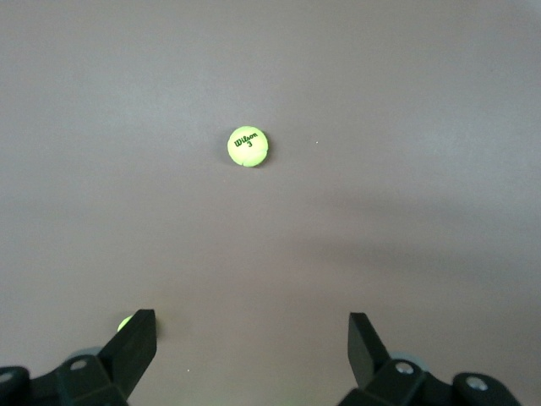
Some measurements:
(1) Give your best guess for how wide the tennis ball at (247, 144) is.
A) 0.7 centimeters B) 6.6 centimeters C) 1.5 centimeters D) 3.1 centimeters
Solution: B) 6.6 centimeters
